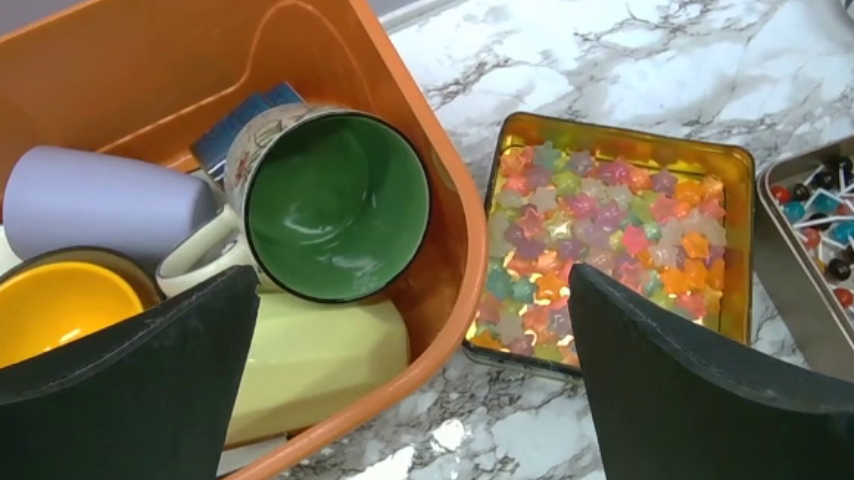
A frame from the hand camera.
Which of left or right would make the claim 'the green mug isn't on the gripper's ___' a lie, judging by the camera view?
Answer: Left
Taking rightward in the camera view as positive, is the sideways position of the green mug minus that of the gripper positive or negative?
Answer: Negative
